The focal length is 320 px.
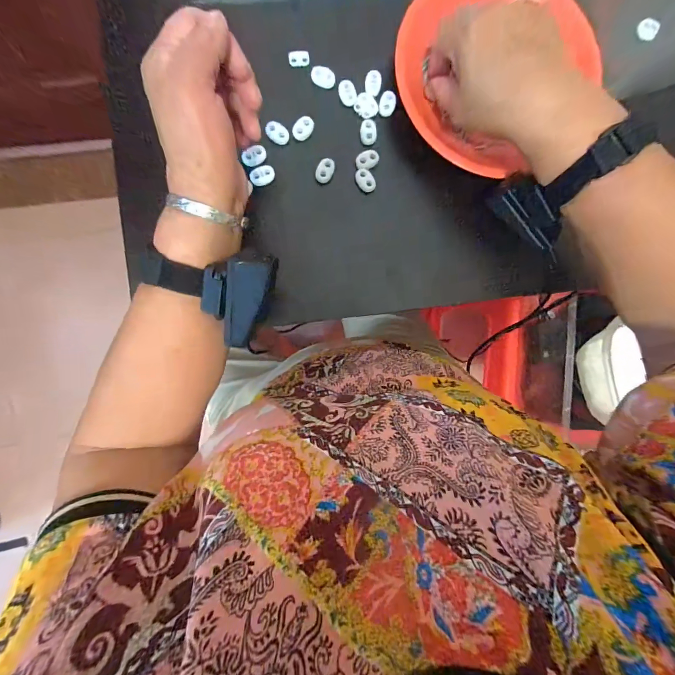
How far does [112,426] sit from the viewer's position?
232 mm

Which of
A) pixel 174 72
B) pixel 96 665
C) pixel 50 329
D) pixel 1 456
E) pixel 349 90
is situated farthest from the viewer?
pixel 50 329

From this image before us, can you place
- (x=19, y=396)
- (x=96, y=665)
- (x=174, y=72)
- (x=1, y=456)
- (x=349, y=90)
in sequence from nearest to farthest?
(x=96, y=665) < (x=174, y=72) < (x=349, y=90) < (x=1, y=456) < (x=19, y=396)

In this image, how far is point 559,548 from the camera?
0.481 feet

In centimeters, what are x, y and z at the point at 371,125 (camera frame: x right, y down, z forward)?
(3.2, -19.9, 29.9)

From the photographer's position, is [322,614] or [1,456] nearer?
[322,614]

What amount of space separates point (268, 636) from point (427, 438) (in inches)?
5.10

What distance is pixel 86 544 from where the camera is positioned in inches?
7.02

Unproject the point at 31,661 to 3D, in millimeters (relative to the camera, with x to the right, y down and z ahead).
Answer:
(-129, 137, 134)

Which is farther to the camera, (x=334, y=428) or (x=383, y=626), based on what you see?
(x=334, y=428)

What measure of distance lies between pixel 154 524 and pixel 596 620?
216 millimetres

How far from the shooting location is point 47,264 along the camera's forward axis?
1343mm

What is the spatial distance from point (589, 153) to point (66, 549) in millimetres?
409

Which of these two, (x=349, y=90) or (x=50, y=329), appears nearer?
(x=349, y=90)

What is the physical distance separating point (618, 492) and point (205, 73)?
0.36m

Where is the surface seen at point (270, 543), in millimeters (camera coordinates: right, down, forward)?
(-35, 108, 166)

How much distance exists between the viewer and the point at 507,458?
0.19m

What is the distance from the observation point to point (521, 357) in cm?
61.1

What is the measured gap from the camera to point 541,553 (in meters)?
0.14

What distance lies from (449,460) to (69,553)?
0.726ft

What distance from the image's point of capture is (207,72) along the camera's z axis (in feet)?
0.60

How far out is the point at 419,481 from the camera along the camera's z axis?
0.611ft
